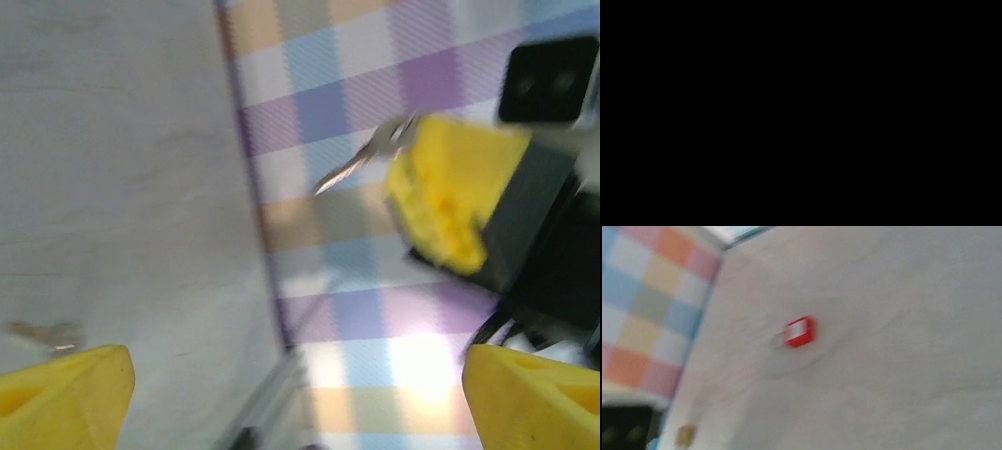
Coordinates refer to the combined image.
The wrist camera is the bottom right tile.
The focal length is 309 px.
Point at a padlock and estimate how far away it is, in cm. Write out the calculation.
Pixel: (799, 331)
Edge pixels: (784, 339), (815, 325)
Apparent size = √((815 - 784)² + (339 - 325)²) = 34 px
Physical size ≈ 5.4 cm
Distance from the camera = focal length · physical size / apparent size = 309 · 5.4 / 34 = 49.1 cm
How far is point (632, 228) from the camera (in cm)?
76.2
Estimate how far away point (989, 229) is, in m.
0.340
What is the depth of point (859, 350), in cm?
41.3
